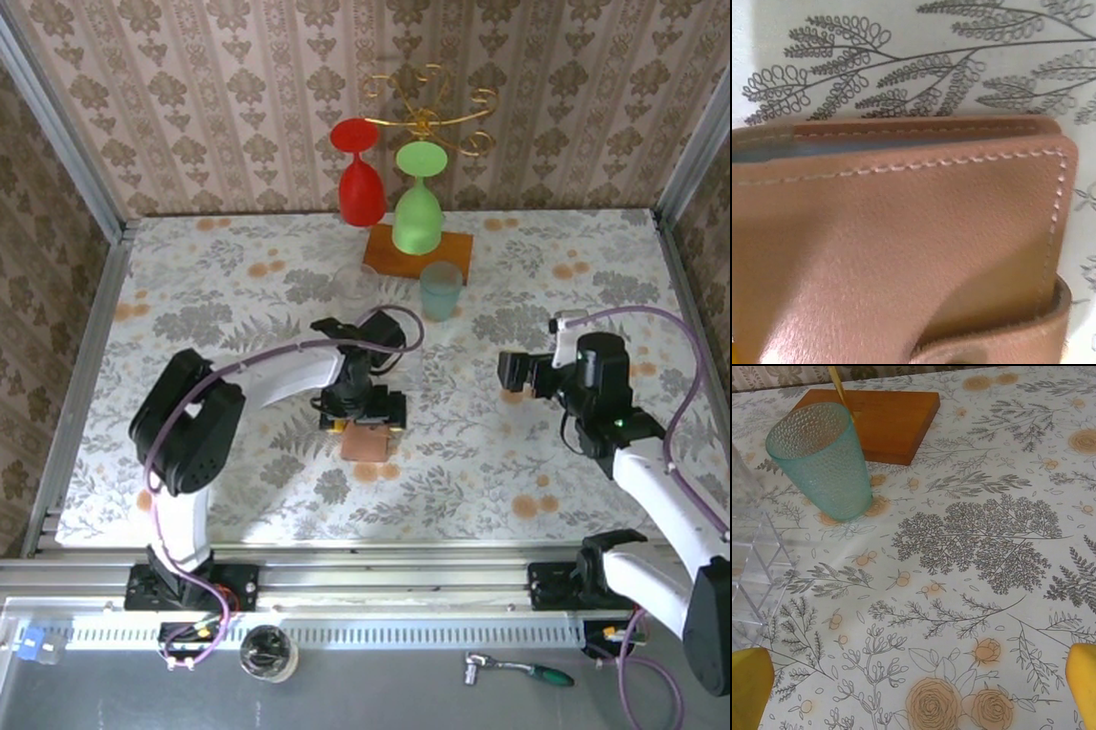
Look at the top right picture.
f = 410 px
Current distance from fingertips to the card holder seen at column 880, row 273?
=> About 28 mm from the card holder seen at column 880, row 273.
